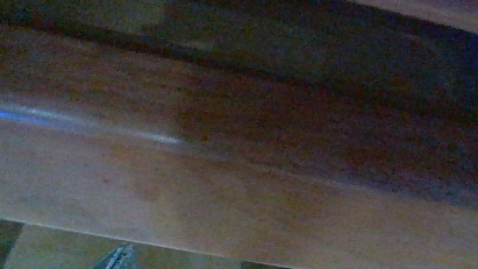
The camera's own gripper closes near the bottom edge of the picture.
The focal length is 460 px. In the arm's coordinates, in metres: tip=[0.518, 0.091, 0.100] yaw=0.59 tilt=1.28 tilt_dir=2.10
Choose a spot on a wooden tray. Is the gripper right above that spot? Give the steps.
Wooden tray: at (259, 188)
Spot straight below the gripper: (319, 260)
Error right in the picture ≈ -0.016 m
Error up in the picture ≈ 0.003 m
Picture right, in the arm's axes = (cos(yaw), sin(yaw)) = (cos(0.59), sin(0.59)) = (0.831, 0.556)
Picture up, in the arm's axes = (-sin(yaw), cos(yaw)) = (-0.556, 0.831)
Move = error right × picture right + error up × picture up = -0.016 × (0.831, 0.556) + 0.003 × (-0.556, 0.831) = (-0.015, -0.006) m
Target = tip + move = (0.518, 0.091) + (-0.015, -0.006) = (0.503, 0.085) m
Length of the move = √((-0.015)² + (-0.006)²) = 0.016 m
Lined up (within 0.02 m)? 0.016 < 0.02, so yes
